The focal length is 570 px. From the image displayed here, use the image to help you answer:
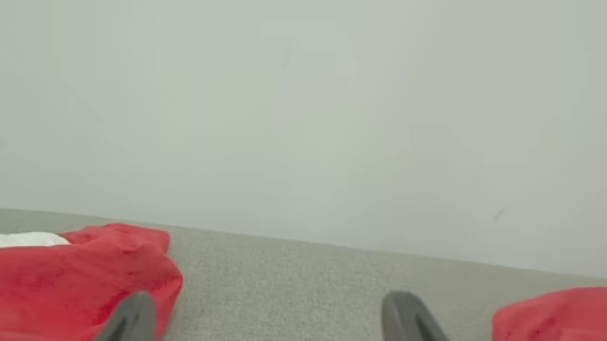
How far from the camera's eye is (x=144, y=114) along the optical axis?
0.633m

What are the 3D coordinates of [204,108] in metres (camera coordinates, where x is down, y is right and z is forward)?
(-0.064, -0.103, 0.634)

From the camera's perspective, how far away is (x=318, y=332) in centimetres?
33.8

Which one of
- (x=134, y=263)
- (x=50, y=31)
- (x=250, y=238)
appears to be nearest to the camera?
(x=134, y=263)

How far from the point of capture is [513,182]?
0.669 meters

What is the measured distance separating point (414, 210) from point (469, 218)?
65mm

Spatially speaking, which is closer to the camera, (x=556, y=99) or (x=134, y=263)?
(x=134, y=263)

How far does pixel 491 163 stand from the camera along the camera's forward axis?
663mm

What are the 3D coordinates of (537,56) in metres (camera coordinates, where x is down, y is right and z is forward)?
(-0.112, 0.240, 0.638)

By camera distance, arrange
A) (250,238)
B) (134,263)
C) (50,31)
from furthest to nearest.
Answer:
1. (50,31)
2. (250,238)
3. (134,263)

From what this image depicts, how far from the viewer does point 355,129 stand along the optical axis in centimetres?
64.6

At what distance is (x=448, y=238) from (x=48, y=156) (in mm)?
465

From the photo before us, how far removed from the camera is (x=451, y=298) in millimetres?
417

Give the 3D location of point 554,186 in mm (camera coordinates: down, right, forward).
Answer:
(21, 284, 673)

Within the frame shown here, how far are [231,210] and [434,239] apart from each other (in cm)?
23.9

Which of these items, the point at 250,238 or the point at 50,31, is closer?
the point at 250,238

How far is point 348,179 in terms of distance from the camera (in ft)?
2.165

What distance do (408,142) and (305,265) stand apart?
26.7 cm

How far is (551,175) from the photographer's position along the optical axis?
2.195ft

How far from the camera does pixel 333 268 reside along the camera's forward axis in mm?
436

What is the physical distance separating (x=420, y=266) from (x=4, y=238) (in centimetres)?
31.3

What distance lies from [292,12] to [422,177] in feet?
0.732
